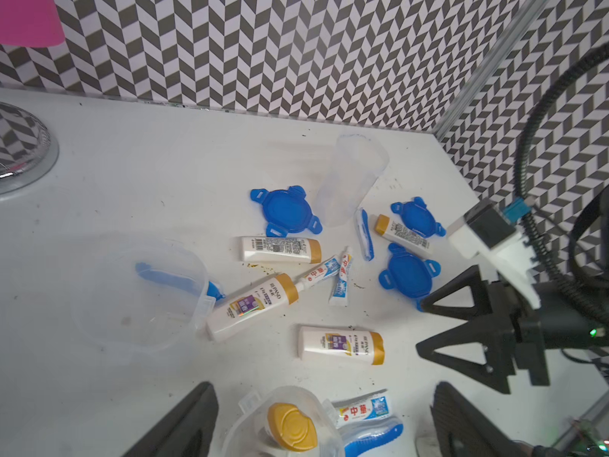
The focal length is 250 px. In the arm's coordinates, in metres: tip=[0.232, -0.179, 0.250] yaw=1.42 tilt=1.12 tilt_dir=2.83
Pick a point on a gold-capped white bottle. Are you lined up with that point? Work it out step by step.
Gold-capped white bottle: at (291, 428)
Going straight down, the gripper lands at: (241, 424)
Error right in the image ≈ 0.024 m
Error up in the image ≈ -0.006 m
Image right, in the arm's axes = (cos(yaw), sin(yaw)) = (cos(1.42), sin(1.42)) = (0.150, 0.989)
Image up, in the arm's axes = (-sin(yaw), cos(yaw)) = (-0.989, 0.150)
Move = error right · image right + error up · image up = 0.024 · (0.150, 0.989) + (-0.006) · (-0.989, 0.150) = (0.010, 0.023) m
New position = tip + move = (0.232, -0.179) + (0.010, 0.023) = (0.242, -0.156) m
Length of the move = √(0.010² + 0.023²) = 0.025 m
Lined up (within 0.02 m)? 0.025 ≥ 0.02, so no
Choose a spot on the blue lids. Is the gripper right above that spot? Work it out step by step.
Blue lids: at (284, 211)
Going straight down, the gripper lands at: (241, 424)
Error right in the image ≈ 0.026 m
Error up in the image ≈ 0.287 m
Image right, in the arm's axes = (cos(yaw), sin(yaw)) = (cos(1.42), sin(1.42)) = (0.150, 0.989)
Image up, in the arm's axes = (-sin(yaw), cos(yaw)) = (-0.989, 0.150)
Move = error right · image right + error up · image up = 0.026 · (0.150, 0.989) + 0.287 · (-0.989, 0.150) = (-0.280, 0.069) m
New position = tip + move = (0.232, -0.179) + (-0.280, 0.069) = (-0.048, -0.110) m
Length of the move = √((-0.280)² + 0.069²) = 0.288 m
Lined up (within 0.02 m)? 0.288 ≥ 0.02, so no
